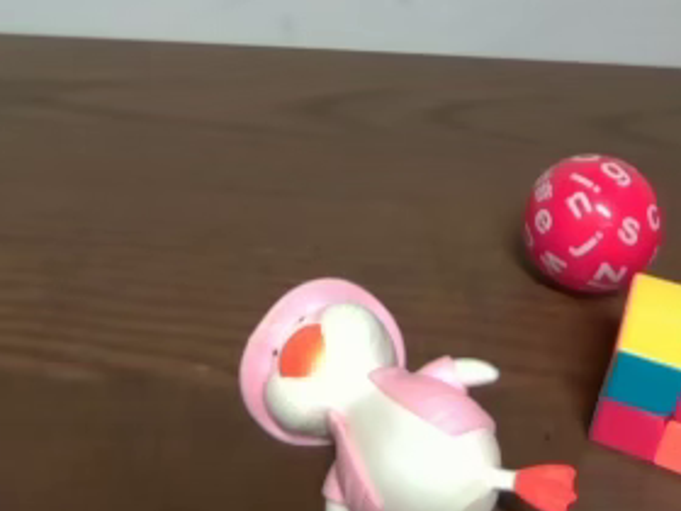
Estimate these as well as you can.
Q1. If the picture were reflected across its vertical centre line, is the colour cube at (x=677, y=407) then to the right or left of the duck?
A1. left

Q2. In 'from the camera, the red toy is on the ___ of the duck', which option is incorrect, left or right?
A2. left

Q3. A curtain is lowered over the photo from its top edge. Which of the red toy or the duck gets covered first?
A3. the red toy

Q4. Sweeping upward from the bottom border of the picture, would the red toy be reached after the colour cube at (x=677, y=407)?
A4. yes

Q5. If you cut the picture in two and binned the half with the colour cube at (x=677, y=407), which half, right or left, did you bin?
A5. right

